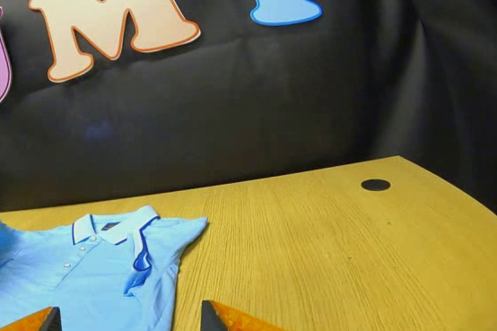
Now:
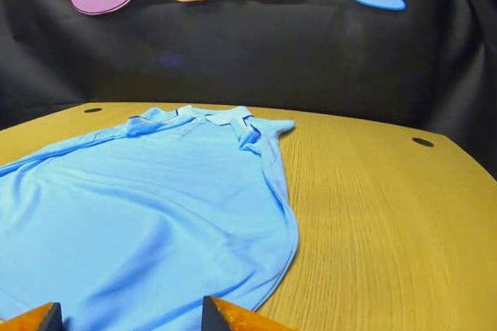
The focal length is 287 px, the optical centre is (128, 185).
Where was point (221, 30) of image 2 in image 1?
[111, 108]
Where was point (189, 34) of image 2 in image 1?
[78, 121]
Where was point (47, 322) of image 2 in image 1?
on the gripper
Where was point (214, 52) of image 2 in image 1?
[108, 136]
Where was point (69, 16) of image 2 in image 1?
out of view
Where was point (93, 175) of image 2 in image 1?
out of view
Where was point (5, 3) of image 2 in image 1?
out of view
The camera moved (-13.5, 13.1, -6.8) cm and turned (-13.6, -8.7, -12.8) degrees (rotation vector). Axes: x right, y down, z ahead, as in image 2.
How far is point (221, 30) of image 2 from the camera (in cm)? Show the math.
Match in image 1: (111, 108)
Lens distortion: too large to triangulate
Estimated depth ≈ 62.7 cm
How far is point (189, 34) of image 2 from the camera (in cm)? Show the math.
Match in image 1: (78, 121)
Lens distortion: too large to triangulate
Estimated depth ≈ 67.3 cm
